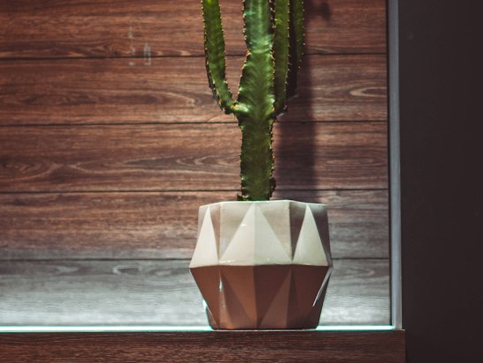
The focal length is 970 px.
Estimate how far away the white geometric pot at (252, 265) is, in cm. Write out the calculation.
Opposite edges: (189, 265), (331, 265)
True size ~ 21.7 cm
Apparent size = 331 - 189 = 142 px
Distance from the camera = focal length * true size / apparent size = 970 * 21.7 / 142 = 148.2 cm
